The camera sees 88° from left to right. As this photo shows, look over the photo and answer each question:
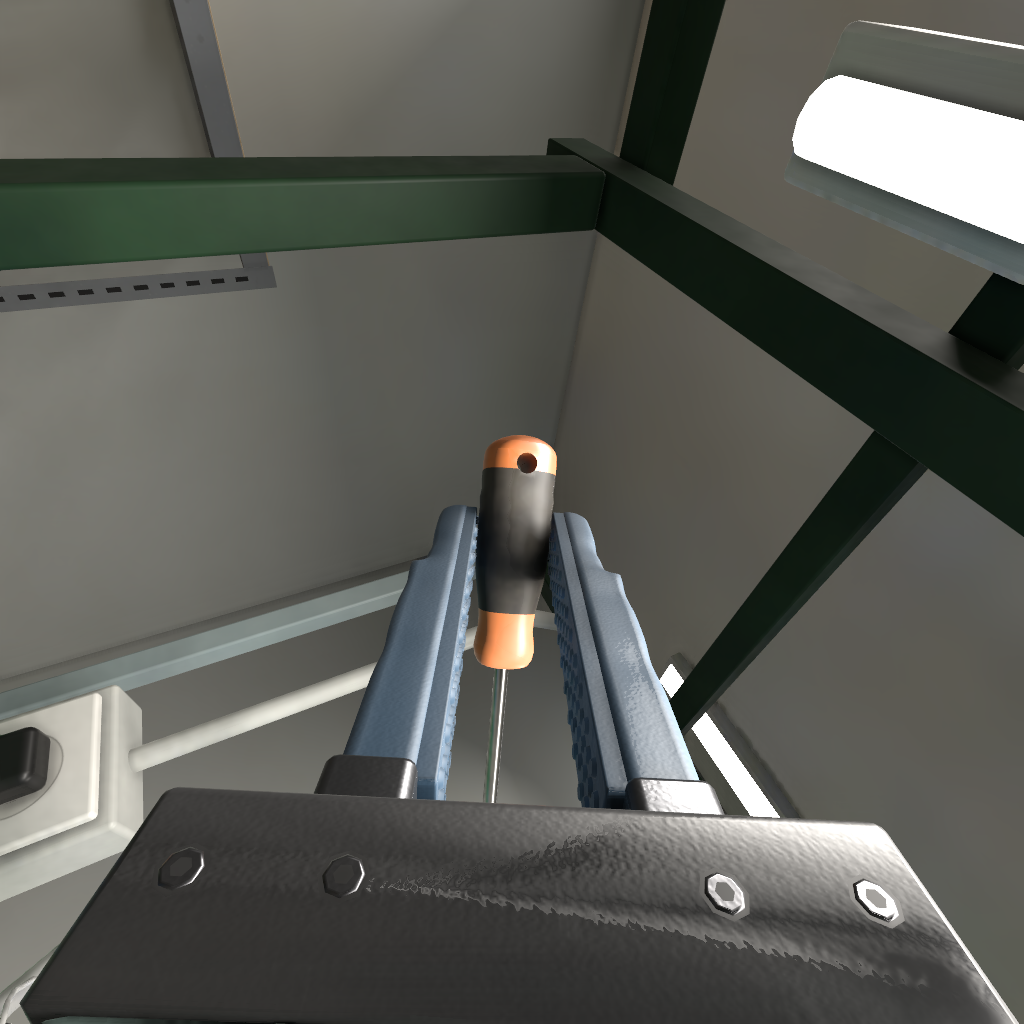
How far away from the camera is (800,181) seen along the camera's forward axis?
8.31 inches

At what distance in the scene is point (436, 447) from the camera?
6.568 feet

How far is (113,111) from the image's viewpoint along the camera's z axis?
1.022 meters

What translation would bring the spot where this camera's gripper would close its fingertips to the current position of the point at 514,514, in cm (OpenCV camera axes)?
(0.0, -0.6, -1.3)

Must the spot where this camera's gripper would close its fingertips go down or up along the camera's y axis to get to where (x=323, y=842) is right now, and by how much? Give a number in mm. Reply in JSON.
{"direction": "down", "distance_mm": 27}

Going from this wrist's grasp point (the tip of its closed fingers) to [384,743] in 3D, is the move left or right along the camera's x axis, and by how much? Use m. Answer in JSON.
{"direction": "left", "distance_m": 0.019}

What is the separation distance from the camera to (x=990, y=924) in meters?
1.080

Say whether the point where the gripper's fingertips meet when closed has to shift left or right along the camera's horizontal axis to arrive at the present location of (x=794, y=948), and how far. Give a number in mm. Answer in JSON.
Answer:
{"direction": "right", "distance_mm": 25}

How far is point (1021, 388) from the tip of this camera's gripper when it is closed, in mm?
185

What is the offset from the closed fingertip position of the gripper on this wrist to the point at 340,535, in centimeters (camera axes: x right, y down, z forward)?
(-69.0, 8.8, 194.2)

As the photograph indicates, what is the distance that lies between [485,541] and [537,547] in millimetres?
16

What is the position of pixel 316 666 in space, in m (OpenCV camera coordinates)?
(-0.756, 0.597, 2.028)

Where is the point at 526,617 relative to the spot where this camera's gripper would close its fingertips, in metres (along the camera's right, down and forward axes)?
(0.004, 0.025, -0.011)

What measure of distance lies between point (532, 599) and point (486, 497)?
0.110 feet

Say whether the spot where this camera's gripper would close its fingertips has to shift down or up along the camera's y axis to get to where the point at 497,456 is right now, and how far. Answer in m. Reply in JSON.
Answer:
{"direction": "up", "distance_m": 0.023}

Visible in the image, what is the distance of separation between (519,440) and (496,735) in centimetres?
9.0

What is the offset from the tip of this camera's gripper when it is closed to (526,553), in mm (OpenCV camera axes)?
(4, 6, -13)

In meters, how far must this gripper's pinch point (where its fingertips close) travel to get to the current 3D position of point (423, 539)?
2.227

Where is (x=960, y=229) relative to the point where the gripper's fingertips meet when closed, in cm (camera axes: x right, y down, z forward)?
(14.4, -9.8, 0.1)

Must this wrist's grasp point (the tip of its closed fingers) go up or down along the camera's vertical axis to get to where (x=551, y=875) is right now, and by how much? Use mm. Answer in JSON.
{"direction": "down", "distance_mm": 29}
